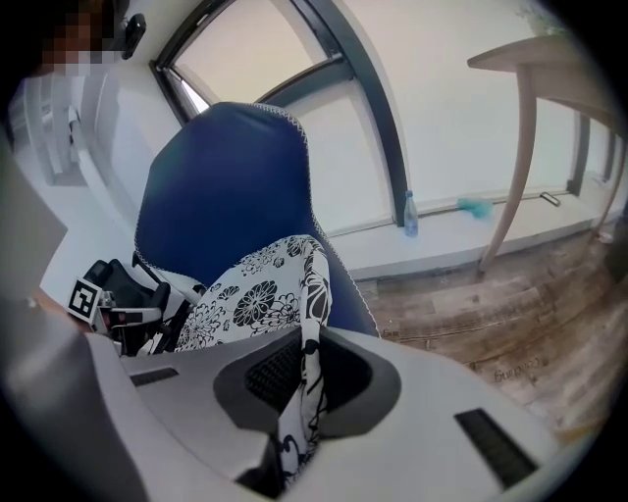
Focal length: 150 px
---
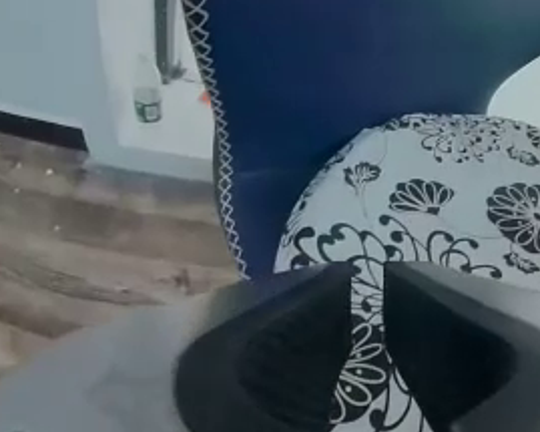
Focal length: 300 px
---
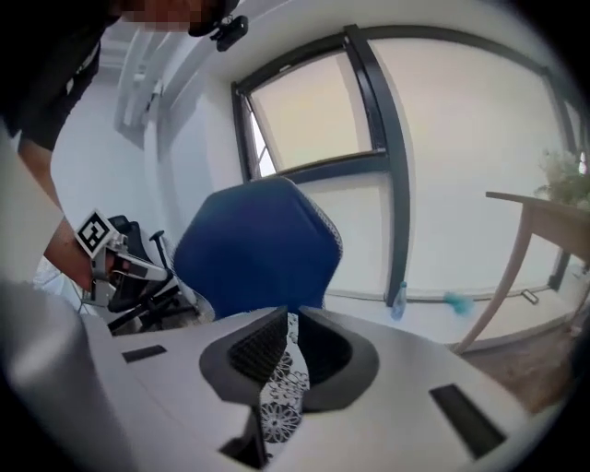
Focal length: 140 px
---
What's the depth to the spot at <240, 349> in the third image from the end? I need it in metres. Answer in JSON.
{"estimate_m": 0.069}
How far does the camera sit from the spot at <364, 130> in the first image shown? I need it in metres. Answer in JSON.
{"estimate_m": 0.543}
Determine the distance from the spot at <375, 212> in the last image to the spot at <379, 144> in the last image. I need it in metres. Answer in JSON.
{"estimate_m": 0.344}
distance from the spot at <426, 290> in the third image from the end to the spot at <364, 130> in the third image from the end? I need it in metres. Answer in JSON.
{"estimate_m": 0.782}
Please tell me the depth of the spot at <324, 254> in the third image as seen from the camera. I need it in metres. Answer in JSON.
{"estimate_m": 0.295}
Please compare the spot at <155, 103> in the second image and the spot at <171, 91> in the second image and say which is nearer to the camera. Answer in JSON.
{"estimate": "spot at <155, 103> in the second image"}
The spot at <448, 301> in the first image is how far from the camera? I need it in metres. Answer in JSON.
{"estimate_m": 0.496}
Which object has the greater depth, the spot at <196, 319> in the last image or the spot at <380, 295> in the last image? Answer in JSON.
{"estimate": "spot at <196, 319> in the last image"}
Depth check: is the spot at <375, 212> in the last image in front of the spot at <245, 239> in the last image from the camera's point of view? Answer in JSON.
{"estimate": false}
